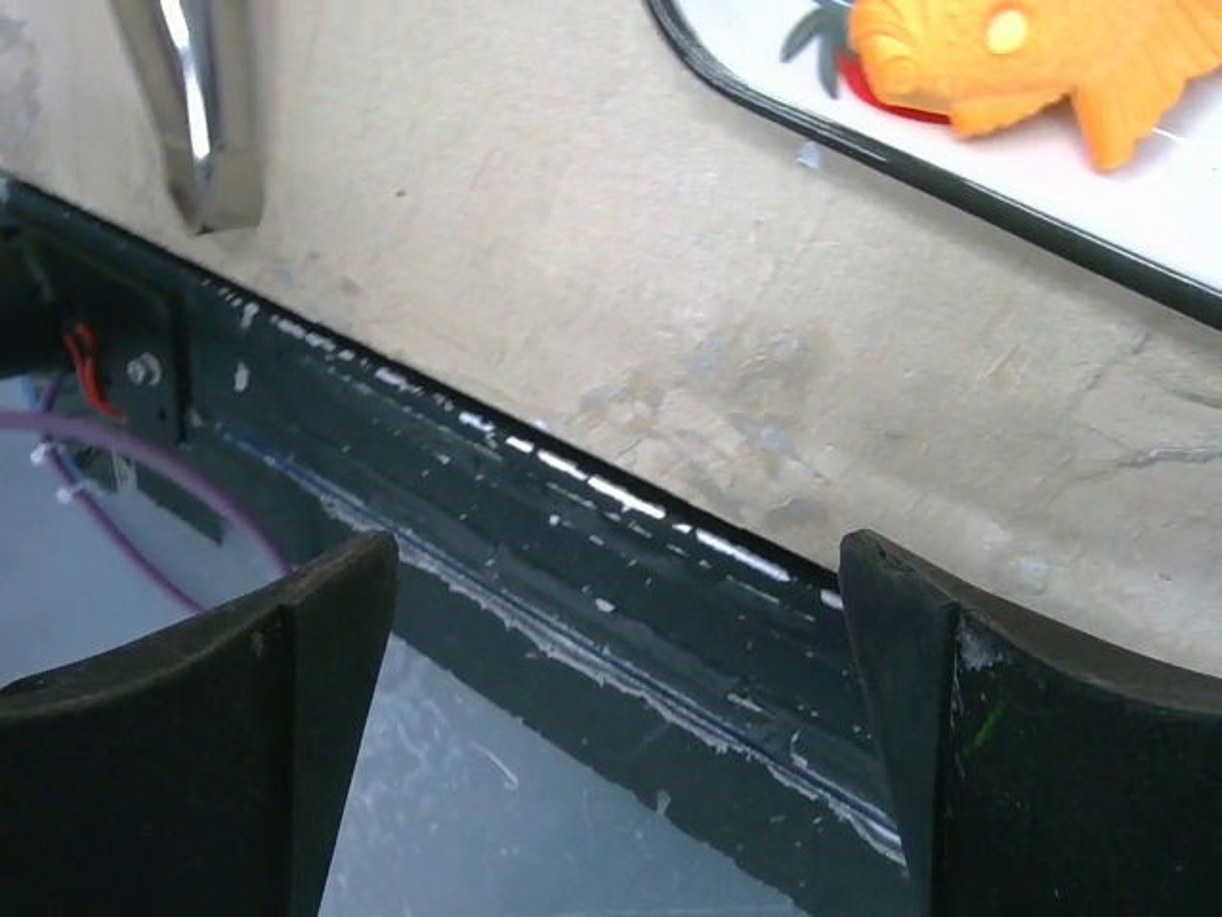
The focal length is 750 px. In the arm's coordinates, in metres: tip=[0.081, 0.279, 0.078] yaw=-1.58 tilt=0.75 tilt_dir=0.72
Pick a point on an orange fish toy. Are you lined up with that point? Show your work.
Orange fish toy: at (986, 65)
Going straight down, the gripper lands at: (751, 452)
Gap right in the image: about 0.050 m
Gap up in the image: about 0.087 m
Image right, in the arm's axes = (cos(yaw), sin(yaw)) = (cos(-1.58), sin(-1.58)) = (-0.009, -1.000)
Image up, in the arm's axes = (-sin(yaw), cos(yaw)) = (1.000, -0.009)
Move = gap right * image right + gap up * image up = 0.050 * (-0.009, -1.000) + 0.087 * (1.000, -0.009) = (0.087, -0.051) m
Goal = tip + move = (0.081, 0.279) + (0.087, -0.051) = (0.168, 0.228) m
Length of the move = sqrt(0.087^2 + (-0.051)^2) = 0.101 m
Lined up (within 0.02 m)? 0.101 >= 0.02, so no
